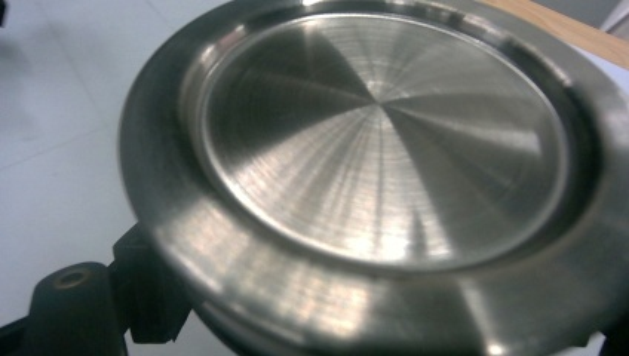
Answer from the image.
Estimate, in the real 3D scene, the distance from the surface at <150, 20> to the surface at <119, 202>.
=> About 218mm
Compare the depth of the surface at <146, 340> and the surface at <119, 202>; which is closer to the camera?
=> The surface at <146, 340>
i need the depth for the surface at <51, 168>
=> About 215mm
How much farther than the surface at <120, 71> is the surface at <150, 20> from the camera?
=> About 48mm
